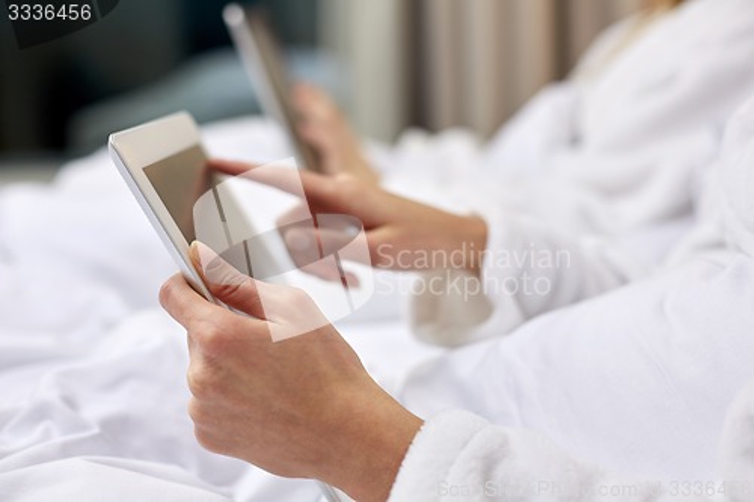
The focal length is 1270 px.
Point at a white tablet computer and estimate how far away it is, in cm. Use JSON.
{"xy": [190, 199], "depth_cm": 81.8}
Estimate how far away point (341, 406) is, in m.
0.750
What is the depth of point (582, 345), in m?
0.867
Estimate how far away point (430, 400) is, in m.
0.897
